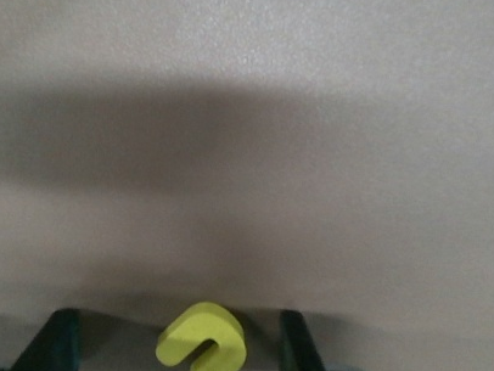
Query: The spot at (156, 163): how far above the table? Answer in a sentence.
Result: Relative to the table, the height of the spot at (156, 163) is 0.000 m.
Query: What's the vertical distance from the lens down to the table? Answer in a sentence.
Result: The lens's height over the table is 0.141 m.
